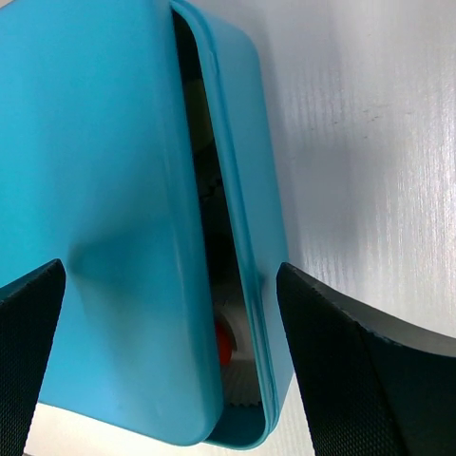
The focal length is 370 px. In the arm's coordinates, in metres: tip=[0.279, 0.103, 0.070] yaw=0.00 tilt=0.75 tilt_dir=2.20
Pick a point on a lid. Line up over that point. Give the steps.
Lid: at (40, 123)
Spot straight below the gripper: (169, 272)
Offset right in the image: about -0.050 m
Offset up in the image: about 0.057 m
Image right, in the arm's axes = (cos(yaw), sin(yaw)) = (cos(0.00), sin(0.00)) = (1.000, 0.000)
Image up, in the arm's axes = (-sin(yaw), cos(yaw)) = (0.000, 1.000)
Move = offset right * image right + offset up * image up = -0.050 * (1.000, 0.000) + 0.057 * (0.000, 1.000) = (-0.050, 0.057) m
Target = tip + move = (0.279, 0.103) + (-0.050, 0.057) = (0.229, 0.160) m
Distance to move = sqrt((-0.050)^2 + 0.057^2) = 0.076 m
Lined up to begin with (within 0.02 m)? 0.076 >= 0.02, so no
